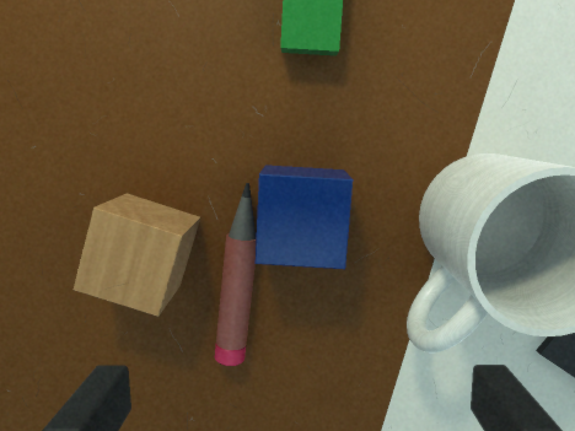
farther target (the block at <302, 216>, the mug at <516, 248>)	mug
the marker at <236, 285> distance from lens (mm)	249
the point at <145, 305> distance from lens (mm)	225
camera depth of the point at <16, 76> (mm)	246
camera range to the point at <452, 20> (mm)	235
